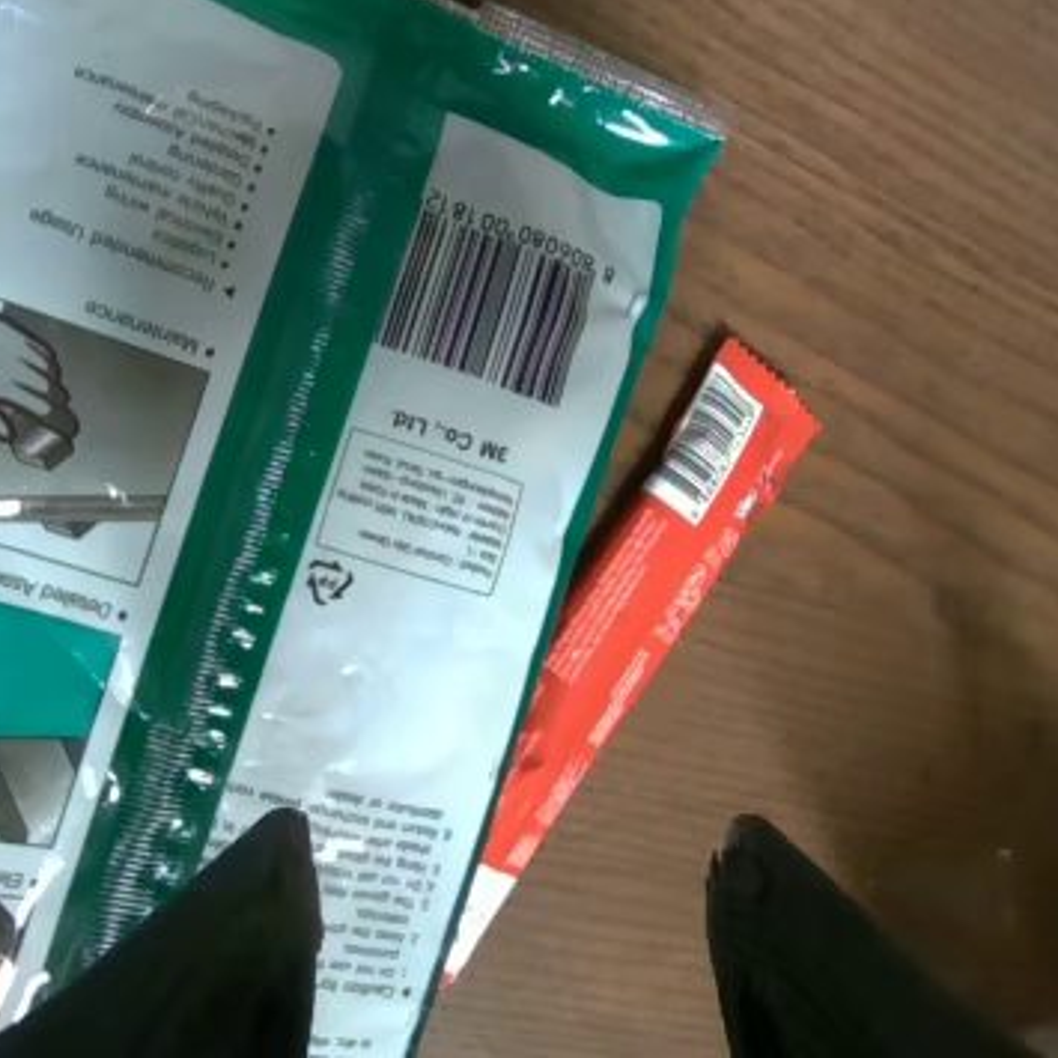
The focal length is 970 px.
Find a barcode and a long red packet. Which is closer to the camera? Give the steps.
Barcode: pixel (490, 299), depth ≈ 18.3 cm
Long red packet: pixel (749, 430), depth ≈ 21.5 cm
Compare the depths: 18.3 < 21.5
Closer: barcode
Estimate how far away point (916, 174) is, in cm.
23.4
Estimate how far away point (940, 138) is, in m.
0.236
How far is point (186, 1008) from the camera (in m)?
0.064
